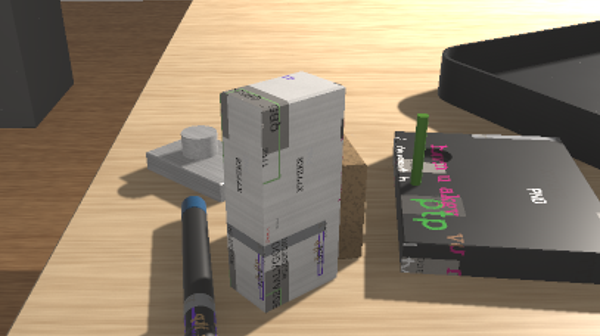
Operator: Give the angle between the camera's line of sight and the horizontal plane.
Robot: 25 deg.
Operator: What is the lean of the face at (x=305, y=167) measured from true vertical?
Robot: 0 deg.
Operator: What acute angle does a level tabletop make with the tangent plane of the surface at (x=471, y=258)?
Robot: 90 deg.
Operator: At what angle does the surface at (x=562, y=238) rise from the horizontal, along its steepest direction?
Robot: 0 deg.
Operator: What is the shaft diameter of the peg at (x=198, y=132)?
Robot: 19 mm.
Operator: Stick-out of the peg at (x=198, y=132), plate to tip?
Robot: 12 mm.
